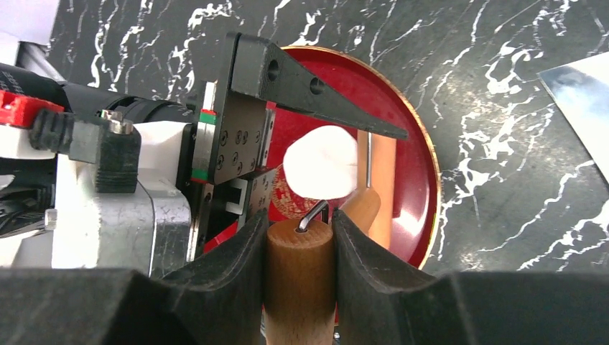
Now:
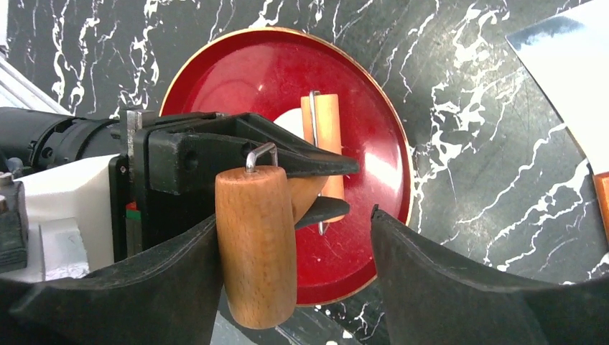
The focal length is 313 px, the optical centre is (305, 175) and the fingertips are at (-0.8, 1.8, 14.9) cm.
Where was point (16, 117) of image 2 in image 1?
[82, 90]
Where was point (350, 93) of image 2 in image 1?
[382, 115]
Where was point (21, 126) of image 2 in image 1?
[87, 97]
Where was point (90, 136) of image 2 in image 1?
[154, 112]
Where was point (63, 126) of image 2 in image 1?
[126, 102]
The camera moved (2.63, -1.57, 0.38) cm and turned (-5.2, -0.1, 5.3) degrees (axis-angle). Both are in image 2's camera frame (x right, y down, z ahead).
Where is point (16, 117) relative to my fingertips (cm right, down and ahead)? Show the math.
In image 1: (82, 90)
Lens distortion: small
With the camera's turn undone = (82, 90) rotated by (5.2, 0.1, -5.3) degrees = (69, 81)
Disparity in x = 69 - 16 = 53 px
Pixels from centre = 69 - 305 = -236 px
Depth = (focal length × move right - pixels from centre × move ahead) / disparity = (313 × 2.63 - (-236) × 0.38) / 53 = (823.19 - (-89.68)) / 53 = 912.87 / 53 = 17.2 cm
Right of the camera ≈ -16.1 cm
Down from the camera ≈ -3.2 cm
Offset = (right, down, depth) - fingertips = (-16.1, -3.2, 17.2) - (-0.8, 1.8, 14.9) = (-15.3, -5.0, 2.3) cm
Is that point where the fingertips would close? no
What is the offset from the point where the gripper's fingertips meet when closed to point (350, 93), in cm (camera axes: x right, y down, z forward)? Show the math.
In image 1: (382, 115)
Lens distortion: small
With the camera's turn undone = (382, 115) rotated by (5.2, 0.1, -5.3) degrees = (377, 78)
Disparity in x = 377 - 350 = 27 px
Pixels from centre = 377 - 305 = 72 px
Depth = (focal length × move right - pixels from centre × move ahead) / disparity = (313 × 2.63 - 72 × 0.38) / 27 = (823.19 - 27.36) / 27 = 795.83 / 27 = 29.5 cm
Right of the camera = (x - centre x) × depth / focal length = (350 - 305) × 29.5 / 313 = 4.2 cm
Down from the camera = (y - centre y) × depth / focal length = (93 - 175) × 29.5 / 313 = -7.7 cm
Offset = (right, down, depth) - fingertips = (4.2, -7.7, 29.5) - (-0.8, 1.8, 14.9) = (5.0, -9.5, 14.6) cm
Is that point where the fingertips would close? no
